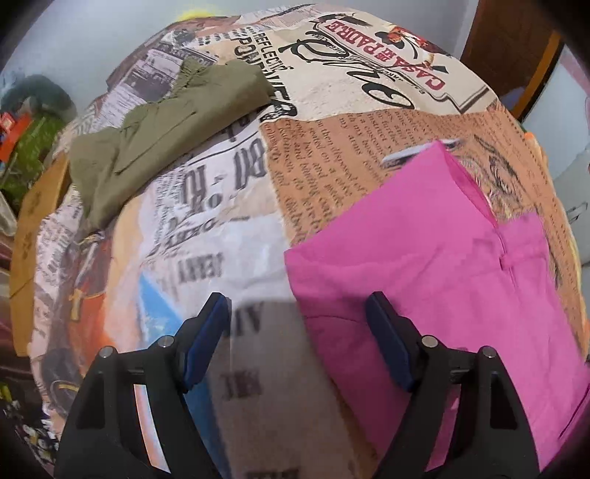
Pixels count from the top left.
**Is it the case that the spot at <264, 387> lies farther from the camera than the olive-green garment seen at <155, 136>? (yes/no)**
No

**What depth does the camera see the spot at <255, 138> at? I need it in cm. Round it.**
About 19 cm

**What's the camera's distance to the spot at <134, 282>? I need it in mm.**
About 126 mm

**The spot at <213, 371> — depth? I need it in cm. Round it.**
About 10 cm

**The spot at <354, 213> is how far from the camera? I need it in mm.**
About 134 mm

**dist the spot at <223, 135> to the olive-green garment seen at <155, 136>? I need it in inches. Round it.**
About 3 in

